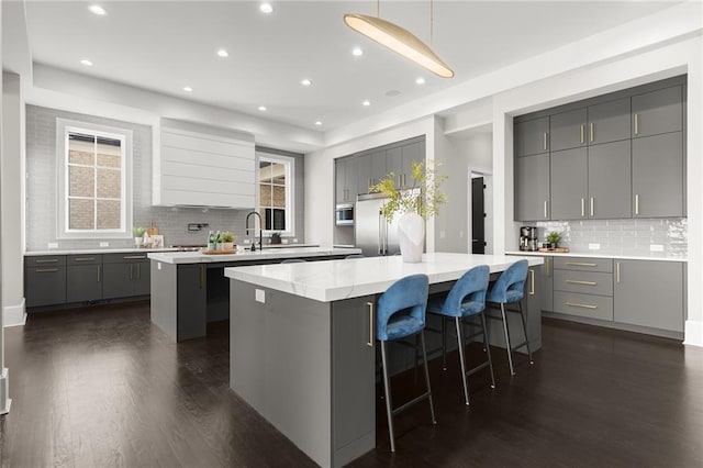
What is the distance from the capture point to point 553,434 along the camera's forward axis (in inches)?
79.1

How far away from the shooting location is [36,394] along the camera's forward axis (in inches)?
97.7

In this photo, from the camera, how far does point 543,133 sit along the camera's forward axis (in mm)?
4996

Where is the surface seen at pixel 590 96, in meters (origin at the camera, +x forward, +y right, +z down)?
(4.41, 2.89, -1.67)

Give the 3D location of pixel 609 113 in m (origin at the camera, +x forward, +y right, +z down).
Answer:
(4.39, 3.11, -1.45)

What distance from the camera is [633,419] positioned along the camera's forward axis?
2170mm

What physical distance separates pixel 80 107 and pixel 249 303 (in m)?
5.27

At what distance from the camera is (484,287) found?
2598 mm

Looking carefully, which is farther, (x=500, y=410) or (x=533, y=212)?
(x=533, y=212)

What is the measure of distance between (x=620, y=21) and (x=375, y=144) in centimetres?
408

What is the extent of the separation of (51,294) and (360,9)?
5.43m

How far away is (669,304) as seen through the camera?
379 cm

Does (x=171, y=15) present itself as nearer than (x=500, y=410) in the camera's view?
No

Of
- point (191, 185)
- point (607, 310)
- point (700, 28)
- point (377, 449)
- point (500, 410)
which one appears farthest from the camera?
point (191, 185)

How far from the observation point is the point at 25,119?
5363 mm

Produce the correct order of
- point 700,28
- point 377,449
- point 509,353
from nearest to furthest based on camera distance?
point 377,449
point 509,353
point 700,28

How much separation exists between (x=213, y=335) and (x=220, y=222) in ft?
12.0

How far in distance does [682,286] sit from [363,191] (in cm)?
496

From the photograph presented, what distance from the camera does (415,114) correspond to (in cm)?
608

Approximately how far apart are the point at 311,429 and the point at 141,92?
569cm

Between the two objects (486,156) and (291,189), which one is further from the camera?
(291,189)

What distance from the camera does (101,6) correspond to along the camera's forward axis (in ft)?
11.4

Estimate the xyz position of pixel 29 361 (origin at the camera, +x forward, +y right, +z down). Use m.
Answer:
(3.11, -2.75, 1.09)
